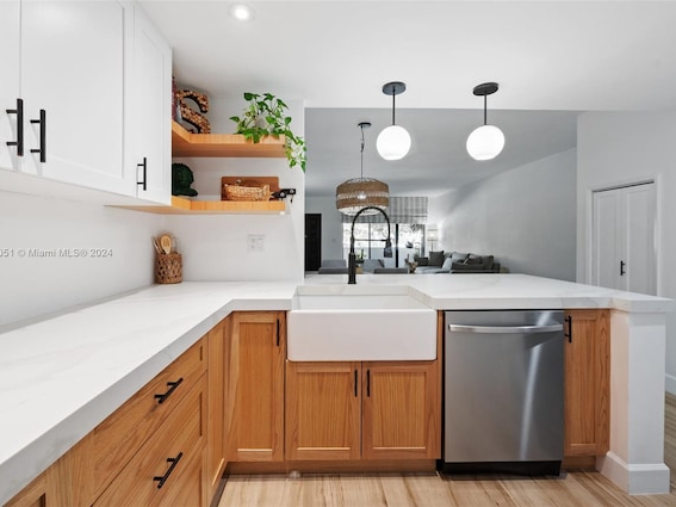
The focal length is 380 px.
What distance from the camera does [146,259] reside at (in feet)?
7.09

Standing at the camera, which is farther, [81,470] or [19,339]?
[19,339]

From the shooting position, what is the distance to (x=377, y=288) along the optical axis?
7.49 feet

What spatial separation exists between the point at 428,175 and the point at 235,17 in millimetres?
6463

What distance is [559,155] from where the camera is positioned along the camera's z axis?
5.71m

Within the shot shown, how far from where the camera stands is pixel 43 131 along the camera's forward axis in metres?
0.95

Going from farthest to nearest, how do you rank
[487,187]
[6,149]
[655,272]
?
[487,187], [655,272], [6,149]

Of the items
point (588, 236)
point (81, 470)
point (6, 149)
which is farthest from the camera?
point (588, 236)

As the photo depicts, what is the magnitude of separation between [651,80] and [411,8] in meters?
1.76

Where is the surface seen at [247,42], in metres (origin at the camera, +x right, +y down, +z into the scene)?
(-0.44, -1.03, 1.84)

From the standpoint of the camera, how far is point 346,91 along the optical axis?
2406mm

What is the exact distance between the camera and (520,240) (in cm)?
669

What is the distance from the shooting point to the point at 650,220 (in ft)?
10.9

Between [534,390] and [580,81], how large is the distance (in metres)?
1.83

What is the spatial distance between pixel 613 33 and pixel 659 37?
0.26 meters

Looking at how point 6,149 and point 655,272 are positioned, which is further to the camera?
point 655,272

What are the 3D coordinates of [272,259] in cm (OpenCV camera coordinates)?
(-44, 4, 251)

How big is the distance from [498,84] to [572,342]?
1.55 metres

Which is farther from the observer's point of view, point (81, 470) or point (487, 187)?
point (487, 187)

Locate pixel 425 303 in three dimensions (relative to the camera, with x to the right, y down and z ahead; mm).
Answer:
(452, 260, 1950)

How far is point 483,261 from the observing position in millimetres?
7372

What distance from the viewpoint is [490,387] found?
1.79 m

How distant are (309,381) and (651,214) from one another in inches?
134
